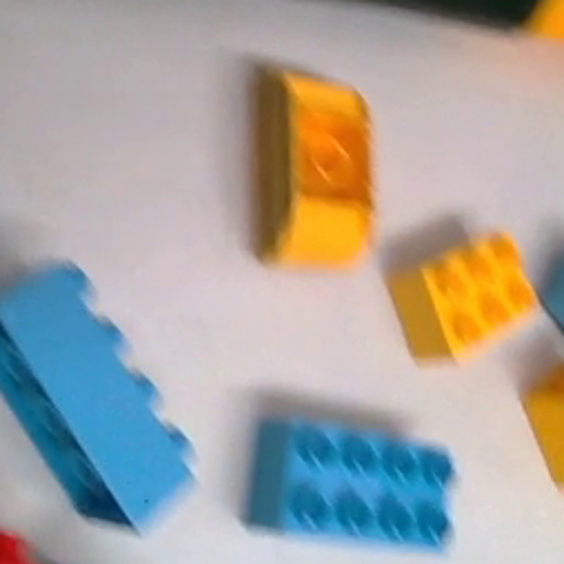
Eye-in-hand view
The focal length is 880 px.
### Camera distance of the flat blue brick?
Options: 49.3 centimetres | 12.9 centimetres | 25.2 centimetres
25.2 centimetres

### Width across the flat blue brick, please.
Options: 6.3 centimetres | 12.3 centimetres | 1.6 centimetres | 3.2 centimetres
3.2 centimetres

